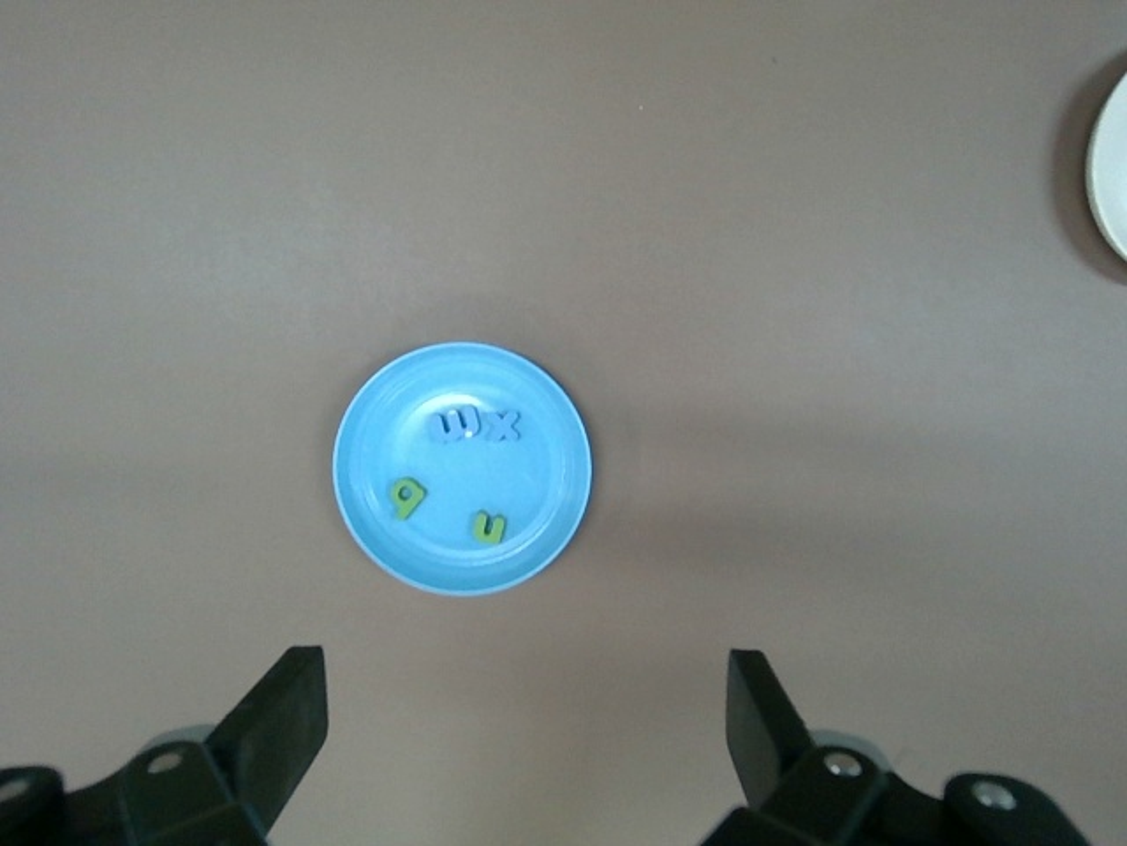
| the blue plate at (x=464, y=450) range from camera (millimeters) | 548 |
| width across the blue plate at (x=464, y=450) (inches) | 7.8 |
